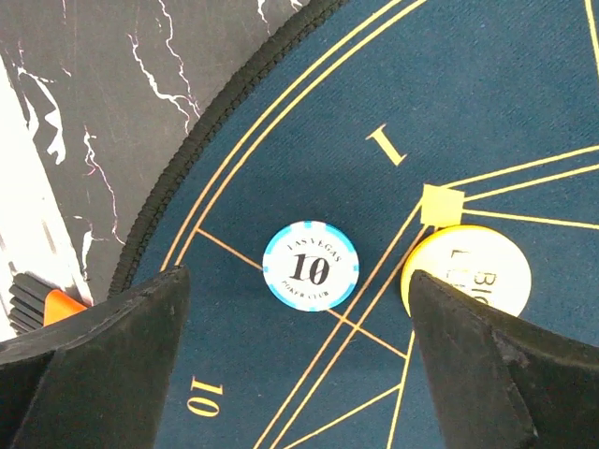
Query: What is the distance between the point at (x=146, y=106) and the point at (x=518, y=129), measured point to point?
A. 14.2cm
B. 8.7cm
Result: A. 14.2cm
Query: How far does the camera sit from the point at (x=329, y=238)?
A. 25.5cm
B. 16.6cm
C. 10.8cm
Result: B. 16.6cm
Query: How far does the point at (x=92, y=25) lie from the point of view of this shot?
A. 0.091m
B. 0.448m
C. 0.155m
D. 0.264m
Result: C. 0.155m
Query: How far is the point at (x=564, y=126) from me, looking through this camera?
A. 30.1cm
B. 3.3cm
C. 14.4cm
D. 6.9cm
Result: C. 14.4cm
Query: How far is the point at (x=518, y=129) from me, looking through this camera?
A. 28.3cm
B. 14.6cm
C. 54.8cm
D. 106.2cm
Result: B. 14.6cm
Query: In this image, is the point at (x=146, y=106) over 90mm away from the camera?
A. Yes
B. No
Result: A. Yes
